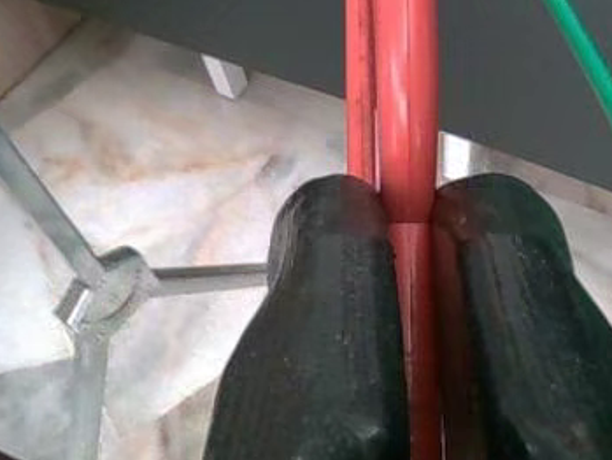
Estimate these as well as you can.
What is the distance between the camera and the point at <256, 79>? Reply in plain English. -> The range from the camera to the point at <256, 79> is 1.094 meters.
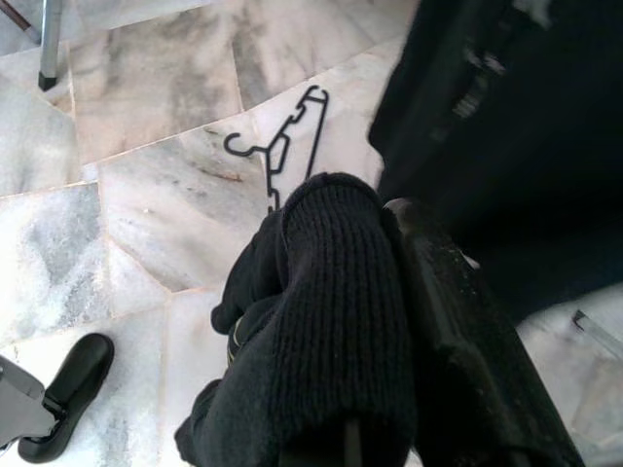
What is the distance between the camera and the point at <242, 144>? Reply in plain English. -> The range from the camera to the point at <242, 144> is 0.792 meters.
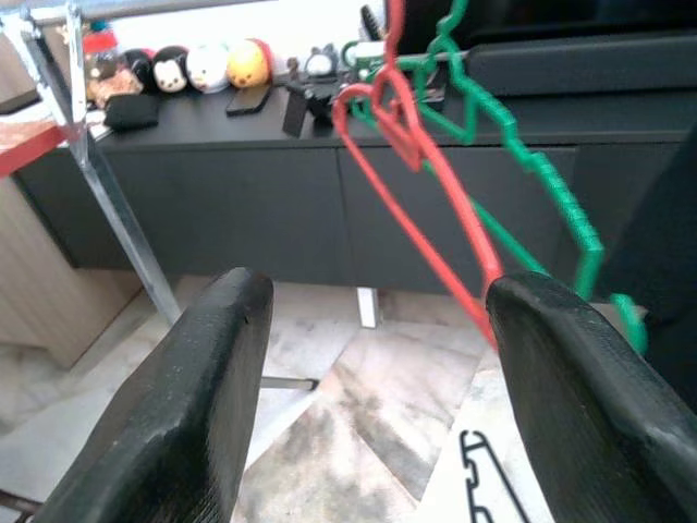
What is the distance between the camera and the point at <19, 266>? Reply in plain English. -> The range from the camera to the point at <19, 266> is 1.002 meters.
